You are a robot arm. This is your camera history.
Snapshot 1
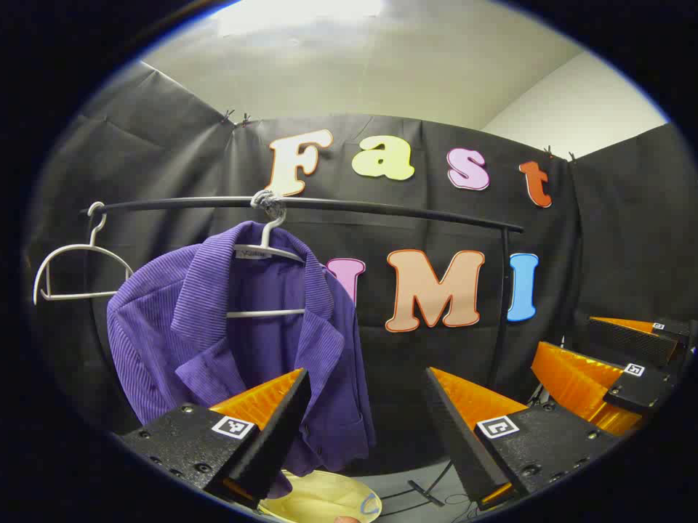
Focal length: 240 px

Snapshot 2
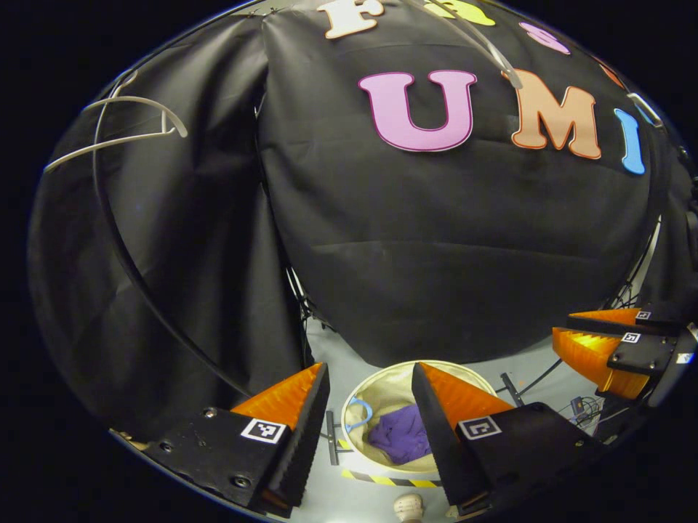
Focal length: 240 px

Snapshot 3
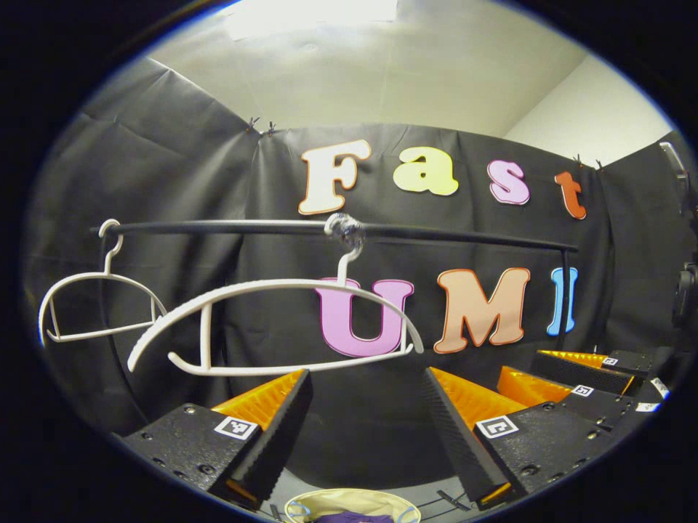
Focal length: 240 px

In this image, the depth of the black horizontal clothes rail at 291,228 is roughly 22.6cm.
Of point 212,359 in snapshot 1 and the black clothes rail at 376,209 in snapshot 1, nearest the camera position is point 212,359 in snapshot 1.
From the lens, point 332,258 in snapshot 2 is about 72.8cm away.
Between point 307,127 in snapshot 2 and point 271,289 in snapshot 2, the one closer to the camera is point 307,127 in snapshot 2.
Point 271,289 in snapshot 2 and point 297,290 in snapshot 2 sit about 20.6cm from each other.
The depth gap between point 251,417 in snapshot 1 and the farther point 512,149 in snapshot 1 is 65.5cm.
